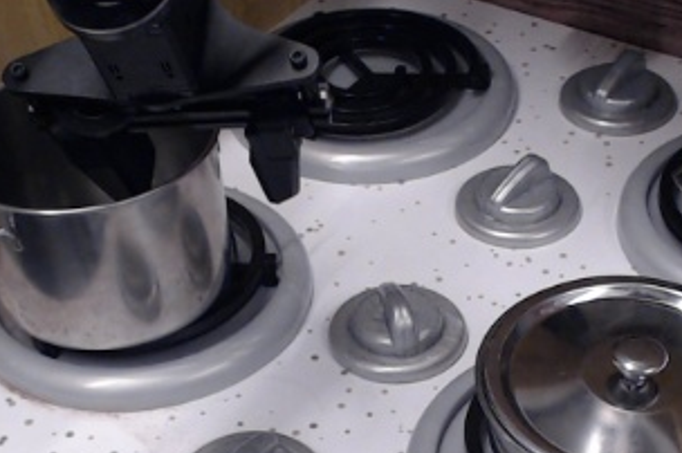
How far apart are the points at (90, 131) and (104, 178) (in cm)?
2.5
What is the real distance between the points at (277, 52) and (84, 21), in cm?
6.6
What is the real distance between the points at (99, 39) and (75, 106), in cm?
6.2
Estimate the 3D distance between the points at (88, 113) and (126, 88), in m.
0.031
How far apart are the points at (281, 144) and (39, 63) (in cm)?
8.2
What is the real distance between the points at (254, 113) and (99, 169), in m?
0.061
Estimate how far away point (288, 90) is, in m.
0.447
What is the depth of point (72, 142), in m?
0.452
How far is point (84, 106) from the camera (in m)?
0.450
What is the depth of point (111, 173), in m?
0.471
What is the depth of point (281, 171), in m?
0.466
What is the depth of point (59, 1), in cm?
39.3
